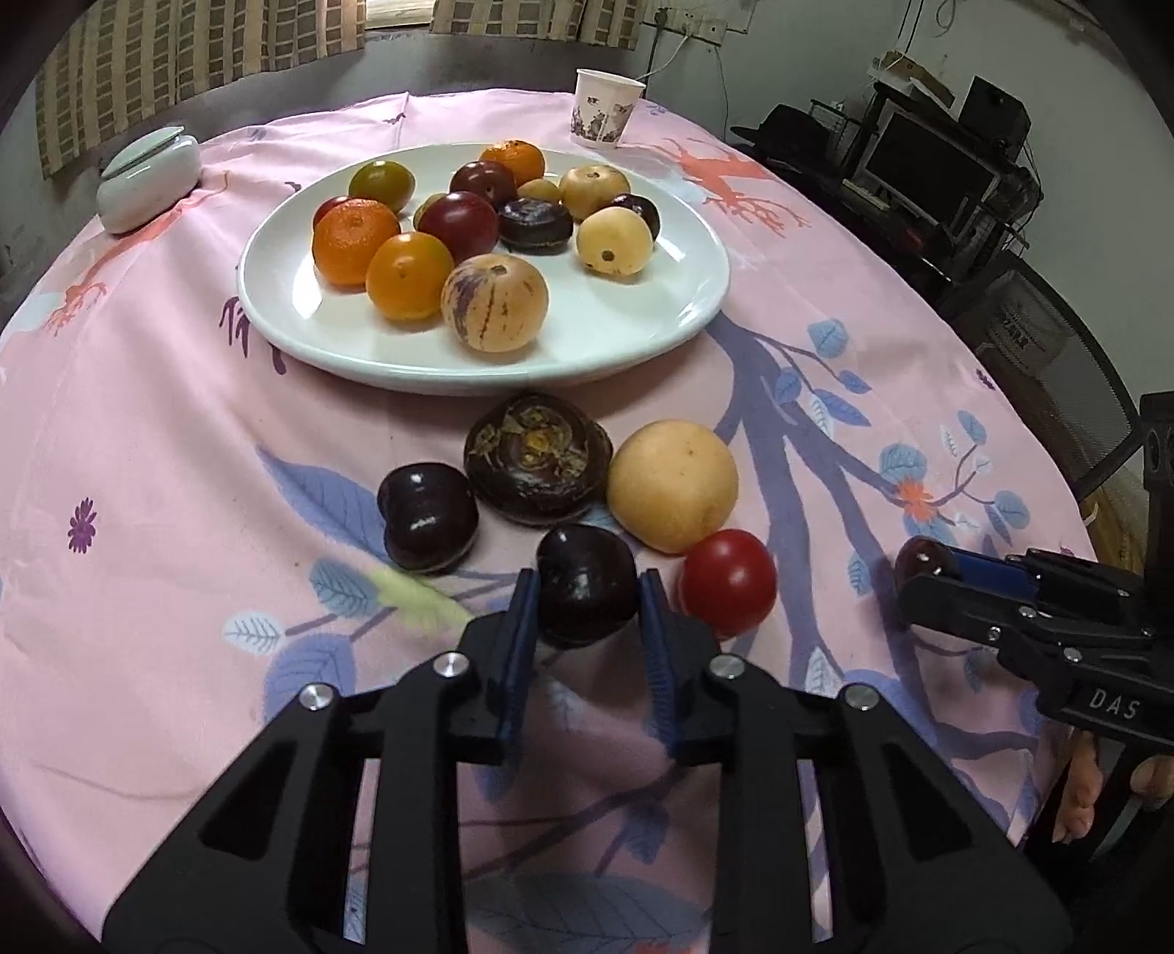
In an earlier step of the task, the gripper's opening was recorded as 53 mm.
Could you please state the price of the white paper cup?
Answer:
The photo cannot show its price.
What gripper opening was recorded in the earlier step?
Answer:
53 mm.
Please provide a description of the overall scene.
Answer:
A table covered with a pink patterned cloth holds a white plate of assorted round produce, with several more pieces lying in front of it. A black gripper is positioned around a dark, glossy fruit in the foreground, and another gripper is visible on the right. A paper cup and a pale lidded jar stand towards the back, with a monitor and a chair beyond the table.
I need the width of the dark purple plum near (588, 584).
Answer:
1.0 inches.
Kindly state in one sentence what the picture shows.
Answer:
The picture shows a black gripper at a dark, round fruit on a pink patterned tablecloth, with a white plate of assorted produce behind it.
